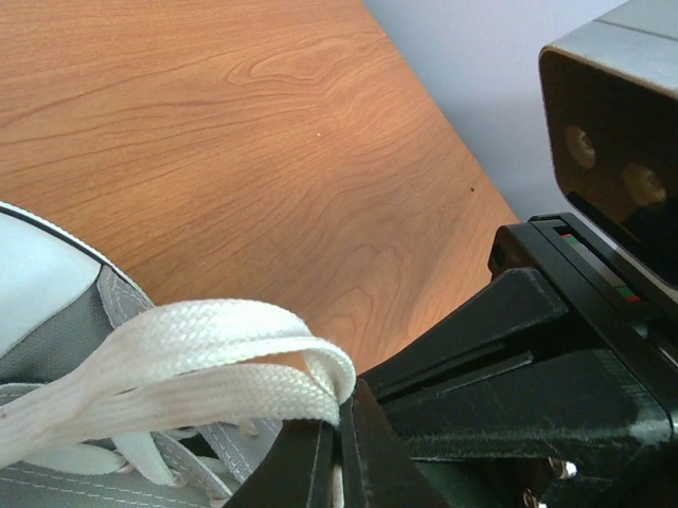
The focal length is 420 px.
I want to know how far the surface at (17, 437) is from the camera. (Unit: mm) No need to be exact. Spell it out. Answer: Ninety-four millimetres
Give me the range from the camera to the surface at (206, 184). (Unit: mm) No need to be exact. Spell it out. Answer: Two hundred forty-two millimetres
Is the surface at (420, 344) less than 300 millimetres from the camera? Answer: Yes
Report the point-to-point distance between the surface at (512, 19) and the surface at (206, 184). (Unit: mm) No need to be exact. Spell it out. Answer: Four hundred ninety-nine millimetres
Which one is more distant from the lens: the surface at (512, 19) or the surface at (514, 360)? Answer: The surface at (512, 19)
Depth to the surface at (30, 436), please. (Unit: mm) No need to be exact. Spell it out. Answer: Ninety-four millimetres
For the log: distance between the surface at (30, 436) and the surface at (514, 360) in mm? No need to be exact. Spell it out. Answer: One hundred eighteen millimetres
